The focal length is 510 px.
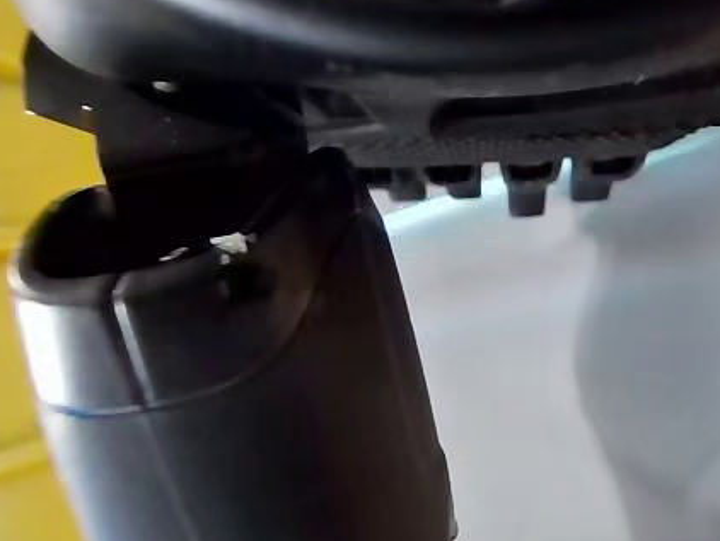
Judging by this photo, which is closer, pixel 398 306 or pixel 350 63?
pixel 350 63

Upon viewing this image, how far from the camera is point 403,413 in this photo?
0.080 m

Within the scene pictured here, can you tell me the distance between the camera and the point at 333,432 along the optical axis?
0.229 ft

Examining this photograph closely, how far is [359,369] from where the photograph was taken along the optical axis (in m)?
0.073

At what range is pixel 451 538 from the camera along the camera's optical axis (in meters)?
0.092

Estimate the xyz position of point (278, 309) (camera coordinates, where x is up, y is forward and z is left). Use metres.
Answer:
(-0.005, 0.064, 0.009)

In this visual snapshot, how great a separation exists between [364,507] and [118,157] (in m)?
0.059

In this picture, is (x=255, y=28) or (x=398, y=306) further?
(x=398, y=306)

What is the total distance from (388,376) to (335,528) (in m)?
0.021

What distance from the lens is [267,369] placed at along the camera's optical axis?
63 mm

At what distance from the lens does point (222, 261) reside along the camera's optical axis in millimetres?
61

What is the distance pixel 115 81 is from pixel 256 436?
4.8cm

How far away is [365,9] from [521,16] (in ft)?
0.058

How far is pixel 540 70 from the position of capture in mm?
58

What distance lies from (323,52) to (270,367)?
37 mm

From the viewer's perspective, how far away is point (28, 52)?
0.250 ft

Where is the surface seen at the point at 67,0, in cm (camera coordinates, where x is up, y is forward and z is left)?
(2.9, 6.0, 3.1)

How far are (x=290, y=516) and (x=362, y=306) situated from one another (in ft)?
0.091

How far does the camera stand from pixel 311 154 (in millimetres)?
76

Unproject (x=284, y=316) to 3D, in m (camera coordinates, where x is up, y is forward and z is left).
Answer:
(-0.005, 0.064, 0.009)
